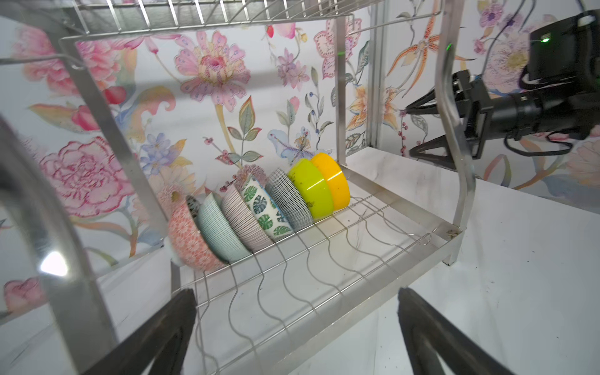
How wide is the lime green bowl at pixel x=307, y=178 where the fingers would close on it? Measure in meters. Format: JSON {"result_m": 0.046}
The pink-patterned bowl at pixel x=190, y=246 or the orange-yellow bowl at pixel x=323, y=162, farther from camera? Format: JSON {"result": "orange-yellow bowl"}
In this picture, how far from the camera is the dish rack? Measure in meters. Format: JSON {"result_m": 0.313}
